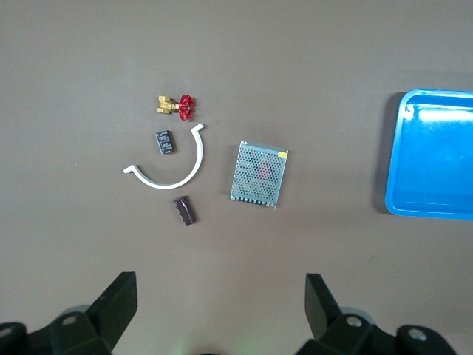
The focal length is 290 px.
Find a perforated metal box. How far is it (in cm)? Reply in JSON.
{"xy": [260, 163], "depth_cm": 59.2}
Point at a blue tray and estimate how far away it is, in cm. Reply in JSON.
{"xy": [431, 170], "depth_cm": 62.5}
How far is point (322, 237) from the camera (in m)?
0.66
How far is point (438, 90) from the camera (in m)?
0.57
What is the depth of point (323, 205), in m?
0.64
